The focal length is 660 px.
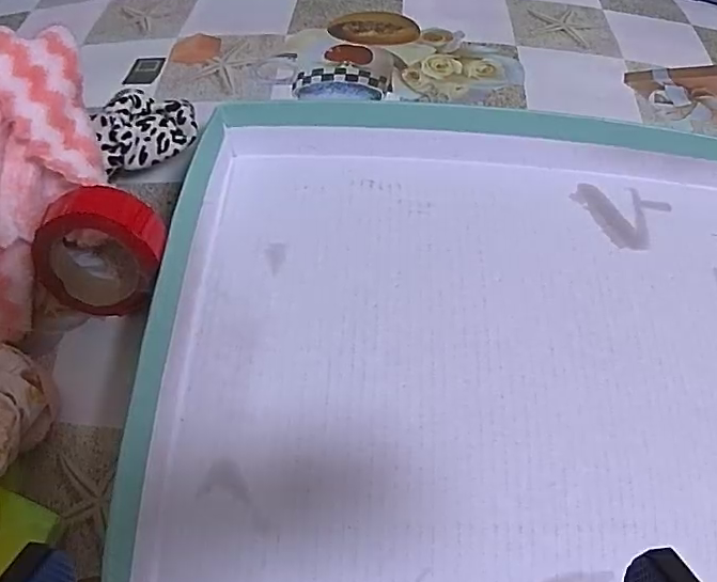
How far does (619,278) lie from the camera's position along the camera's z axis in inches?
10.33

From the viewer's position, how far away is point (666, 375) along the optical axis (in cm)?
23.6

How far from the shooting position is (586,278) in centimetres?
26.2

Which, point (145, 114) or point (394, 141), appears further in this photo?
point (394, 141)

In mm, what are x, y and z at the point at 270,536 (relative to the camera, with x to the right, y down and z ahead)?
(-29, 80, 202)

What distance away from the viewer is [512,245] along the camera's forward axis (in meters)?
0.272

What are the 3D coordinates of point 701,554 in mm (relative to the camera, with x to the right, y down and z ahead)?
(122, 90, 194)

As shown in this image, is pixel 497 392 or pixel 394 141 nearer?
pixel 497 392

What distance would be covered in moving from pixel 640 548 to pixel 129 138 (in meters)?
0.250

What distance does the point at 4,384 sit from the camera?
20.4 cm

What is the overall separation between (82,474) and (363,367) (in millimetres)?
110

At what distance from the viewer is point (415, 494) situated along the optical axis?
210 mm

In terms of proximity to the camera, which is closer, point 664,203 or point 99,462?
point 99,462

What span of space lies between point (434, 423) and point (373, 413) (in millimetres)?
22

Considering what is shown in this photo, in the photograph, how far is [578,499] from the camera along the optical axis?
20.8 centimetres

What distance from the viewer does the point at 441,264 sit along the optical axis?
0.871 ft

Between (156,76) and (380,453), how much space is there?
25.1 centimetres

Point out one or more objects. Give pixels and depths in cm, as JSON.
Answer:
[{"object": "shallow teal-rimmed tray", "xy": [160, 351], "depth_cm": 21.2}, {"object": "pink-and-white zigzag cloth", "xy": [1, 148], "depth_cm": 22.8}]
